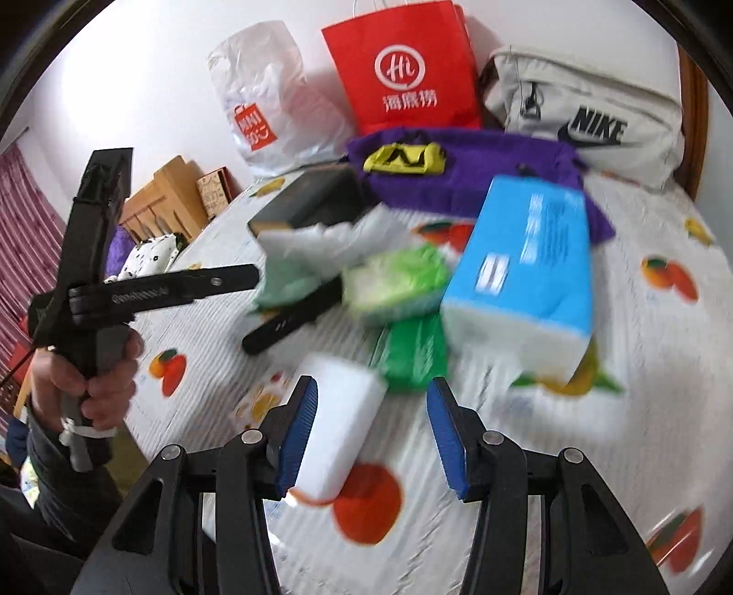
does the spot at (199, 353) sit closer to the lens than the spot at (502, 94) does yes
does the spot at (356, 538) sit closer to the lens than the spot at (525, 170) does yes
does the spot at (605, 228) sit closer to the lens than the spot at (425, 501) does no
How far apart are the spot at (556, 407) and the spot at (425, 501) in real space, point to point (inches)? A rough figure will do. 4 inches
